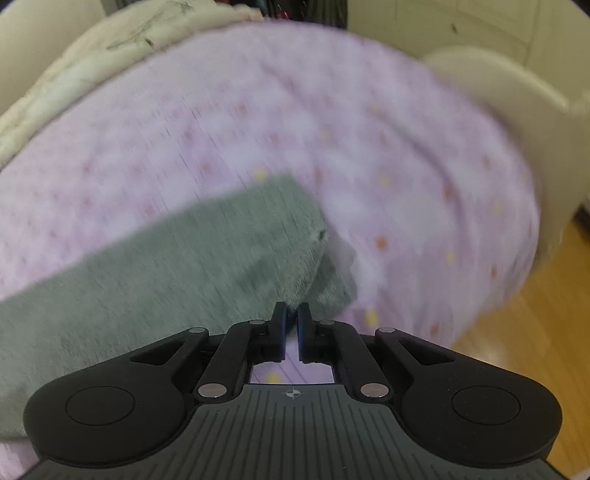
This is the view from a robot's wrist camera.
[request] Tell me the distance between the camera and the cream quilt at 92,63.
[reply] 576mm
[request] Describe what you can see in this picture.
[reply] A black two-fingered gripper reaches toward a grey piece of fabric on a bed with a pale purple patterned sheet, with a cream cover at the upper left and a wooden floor at the right.
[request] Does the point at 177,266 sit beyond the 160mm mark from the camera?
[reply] yes
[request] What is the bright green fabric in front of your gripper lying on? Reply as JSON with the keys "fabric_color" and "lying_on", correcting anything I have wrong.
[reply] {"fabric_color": "grey, not bright green", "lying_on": "a bed with a pale purple patterned sheet"}
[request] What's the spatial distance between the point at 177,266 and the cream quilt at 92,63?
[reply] 927mm
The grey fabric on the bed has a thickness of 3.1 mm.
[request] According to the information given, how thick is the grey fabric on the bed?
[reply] The grey fabric is 3.1 mm thick.
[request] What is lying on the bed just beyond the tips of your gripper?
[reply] It is a piece of grey fabric, possibly a garment, with its end folded over.
